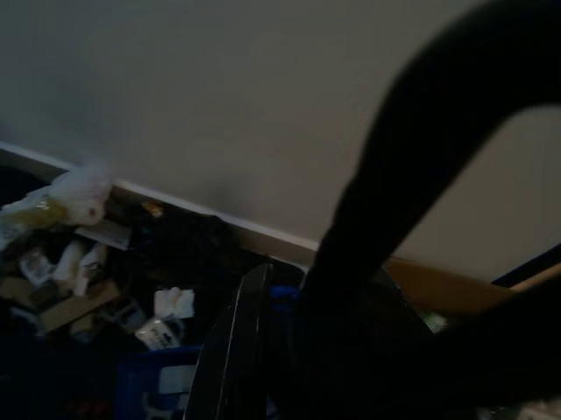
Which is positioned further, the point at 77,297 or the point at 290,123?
the point at 77,297

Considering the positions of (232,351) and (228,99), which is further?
(228,99)

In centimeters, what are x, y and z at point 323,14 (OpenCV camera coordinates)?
(4.2, -18.3, 33.5)

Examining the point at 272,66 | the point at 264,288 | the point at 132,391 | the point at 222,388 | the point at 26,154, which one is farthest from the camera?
the point at 26,154

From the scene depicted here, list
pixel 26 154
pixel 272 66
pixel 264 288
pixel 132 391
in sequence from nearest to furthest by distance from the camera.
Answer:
pixel 264 288
pixel 272 66
pixel 132 391
pixel 26 154

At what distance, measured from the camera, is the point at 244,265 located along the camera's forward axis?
0.698m

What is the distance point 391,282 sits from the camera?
9.8cm

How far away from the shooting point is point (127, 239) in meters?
0.687

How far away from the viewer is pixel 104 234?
67.1 cm

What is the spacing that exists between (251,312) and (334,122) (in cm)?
38.4

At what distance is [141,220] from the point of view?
683mm

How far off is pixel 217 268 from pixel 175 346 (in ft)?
0.513

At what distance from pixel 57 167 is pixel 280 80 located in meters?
0.552

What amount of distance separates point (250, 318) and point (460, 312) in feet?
2.379

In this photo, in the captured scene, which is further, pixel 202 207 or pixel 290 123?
pixel 202 207

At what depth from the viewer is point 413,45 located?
1.090 feet

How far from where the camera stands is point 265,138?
49.5cm

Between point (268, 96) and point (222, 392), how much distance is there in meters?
0.407

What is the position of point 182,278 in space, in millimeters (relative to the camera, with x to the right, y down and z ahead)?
(-180, 133, 659)

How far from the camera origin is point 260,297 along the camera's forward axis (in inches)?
3.37

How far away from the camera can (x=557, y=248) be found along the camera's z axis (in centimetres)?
50.8

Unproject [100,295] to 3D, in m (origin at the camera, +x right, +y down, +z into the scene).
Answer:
(-0.319, 0.157, 0.630)

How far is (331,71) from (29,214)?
21.63 inches
